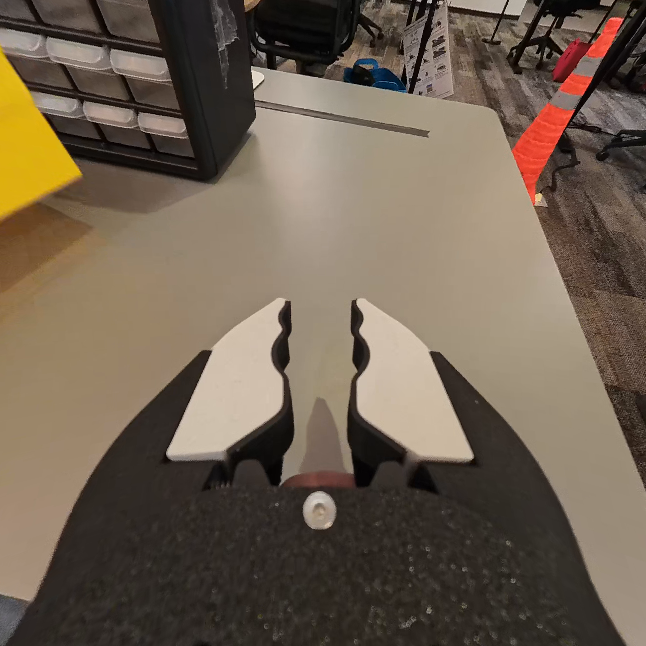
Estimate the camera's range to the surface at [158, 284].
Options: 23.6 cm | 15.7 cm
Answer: 23.6 cm
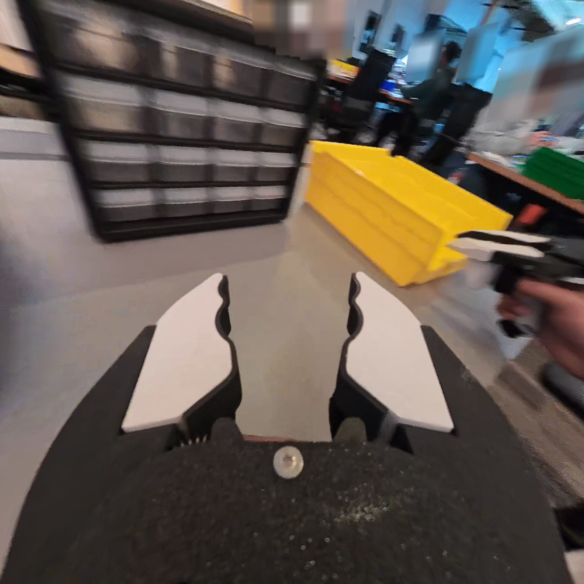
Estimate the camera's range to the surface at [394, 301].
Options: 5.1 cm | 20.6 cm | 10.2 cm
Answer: 10.2 cm
